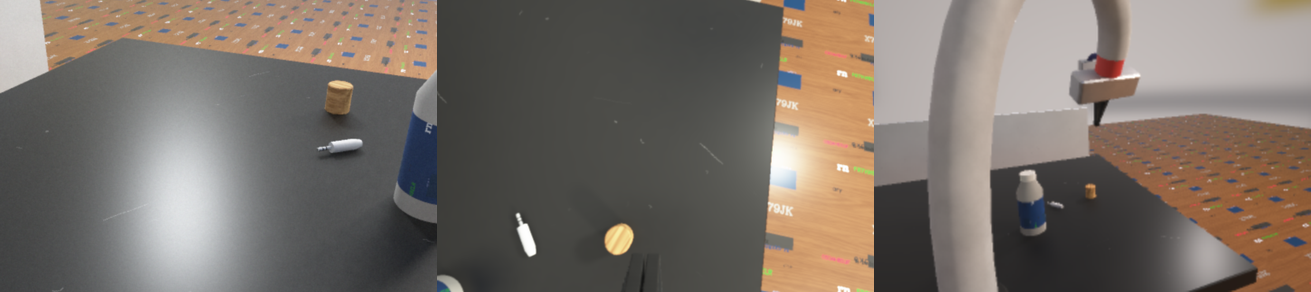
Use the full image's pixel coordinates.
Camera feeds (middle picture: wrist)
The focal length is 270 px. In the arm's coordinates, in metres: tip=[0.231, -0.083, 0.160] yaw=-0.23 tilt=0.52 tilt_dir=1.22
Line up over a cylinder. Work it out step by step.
Cylinder: pixel (618, 239)
Spot straight below the gripper: (648, 229)
Gap right in the picture ≈ -0.028 m
Gap up in the picture ≈ -0.006 m
Picture right, in the arm's axes = (cos(yaw), sin(yaw)) = (cos(-0.23), sin(-0.23)) = (0.974, -0.228)
Picture up, in the arm's axes = (-sin(yaw), cos(yaw)) = (0.228, 0.974)
Move = gap right * picture right + gap up * picture up = -0.028 * (0.974, -0.228) + (-0.006) * (0.228, 0.974) = (-0.029, 0.001) m
New position = tip + move = (0.231, -0.083) + (-0.029, 0.001) = (0.202, -0.082) m
Distance to move = sqrt((-0.029)^2 + 0.001^2) = 0.029 m
Lined up before the move (within 0.02 m)? 0.029 >= 0.02, so no
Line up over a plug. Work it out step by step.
Plug: pixel (526, 237)
Spot straight below the gripper: (648, 229)
Gap right in the picture ≈ -0.124 m
Gap up in the picture ≈ -0.006 m
Picture right, in the arm's axes = (cos(yaw), sin(yaw)) = (cos(-0.23), sin(-0.23)) = (0.974, -0.228)
Picture up, in the arm's axes = (-sin(yaw), cos(yaw)) = (0.228, 0.974)
Move = gap right * picture right + gap up * picture up = -0.124 * (0.974, -0.228) + (-0.006) * (0.228, 0.974) = (-0.122, 0.022) m
New position = tip + move = (0.231, -0.083) + (-0.122, 0.022) = (0.109, -0.061) m
Distance to move = sqrt((-0.122)^2 + 0.022^2) = 0.124 m
Lined up before the move (within 0.02 m)? 0.124 >= 0.02, so no
